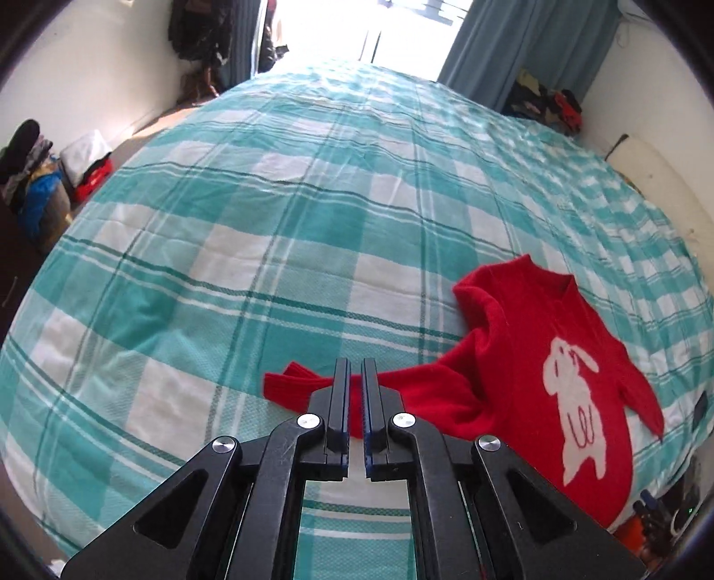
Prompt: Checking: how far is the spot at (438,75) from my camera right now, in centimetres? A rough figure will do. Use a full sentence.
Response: The camera is separated from the spot at (438,75) by 159 cm.

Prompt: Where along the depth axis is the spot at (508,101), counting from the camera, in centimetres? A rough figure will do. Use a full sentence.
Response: From the lens, the spot at (508,101) is about 148 cm away.

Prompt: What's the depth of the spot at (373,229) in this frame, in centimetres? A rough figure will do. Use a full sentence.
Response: The range from the camera to the spot at (373,229) is 33 cm.

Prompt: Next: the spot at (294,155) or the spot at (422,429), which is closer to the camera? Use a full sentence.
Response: Comparing the spot at (294,155) with the spot at (422,429), the nearer to the camera is the spot at (422,429).

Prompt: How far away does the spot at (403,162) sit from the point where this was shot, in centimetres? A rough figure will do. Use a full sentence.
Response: The spot at (403,162) is at a depth of 44 cm.

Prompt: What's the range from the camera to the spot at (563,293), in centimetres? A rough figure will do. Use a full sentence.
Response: The z-distance from the camera to the spot at (563,293) is 37 cm.

